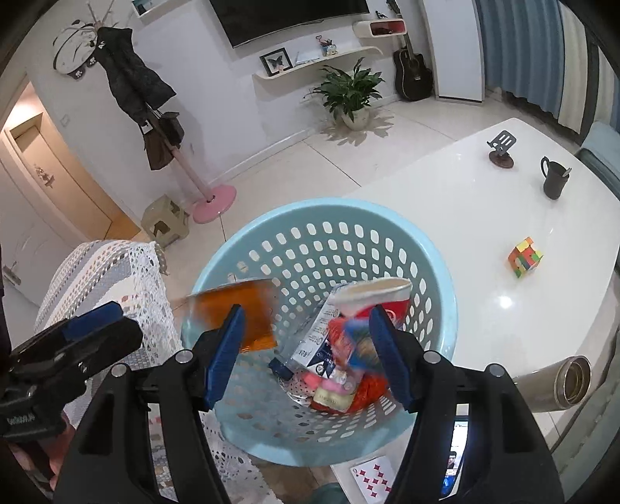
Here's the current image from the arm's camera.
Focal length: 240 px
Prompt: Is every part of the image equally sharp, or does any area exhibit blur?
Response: The orange-brown item near the left gripper finger is noticeably blurred, whereas most of the scene is reasonably clear.

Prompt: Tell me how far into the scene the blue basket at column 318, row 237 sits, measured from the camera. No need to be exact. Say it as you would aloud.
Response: Three hundred four millimetres

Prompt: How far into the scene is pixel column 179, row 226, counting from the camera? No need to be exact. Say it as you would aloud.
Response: One thousand four hundred eighty-two millimetres

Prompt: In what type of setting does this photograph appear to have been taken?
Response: It appears to have been taken indoors, in the living area of a home.

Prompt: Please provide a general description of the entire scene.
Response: Two black gripper fingers with blue inner pads extend over a light blue perforated basket containing assorted packages and small objects. A glossy white table beside it holds a colorful puzzle cube, a dark mug and other items. In the background are a potted plant, a guitar, wall shelves and a coat stand with dark garments.

